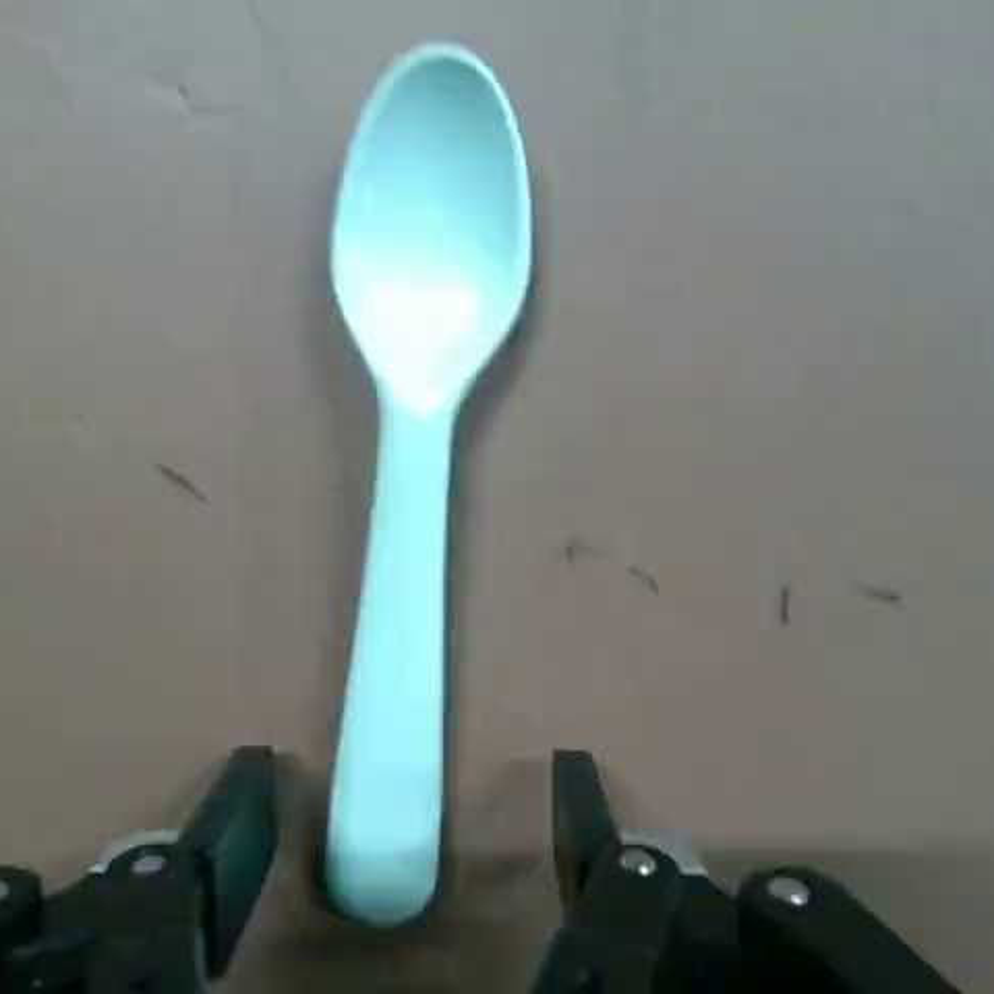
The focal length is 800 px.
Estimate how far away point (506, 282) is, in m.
0.137
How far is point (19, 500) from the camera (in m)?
0.147
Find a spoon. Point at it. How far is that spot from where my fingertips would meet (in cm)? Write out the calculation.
Where the fingertips would meet: at (418, 781), depth: about 15.6 cm
Spoon: at (433, 212), depth: about 13.4 cm
Forward = object depth - fingertip depth = 13.4 - 15.6 = -2.2 cm
Right of the fingertips: about 0.4 cm
Down from the fingertips: about -10.3 cm
Straight-line distance = sqrt(forward^2 + right^2 + down^2) = sqrt((-2.2)^2 + 0.4^2 + (-10.3)^2) = 10.5 cm
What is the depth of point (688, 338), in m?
0.143
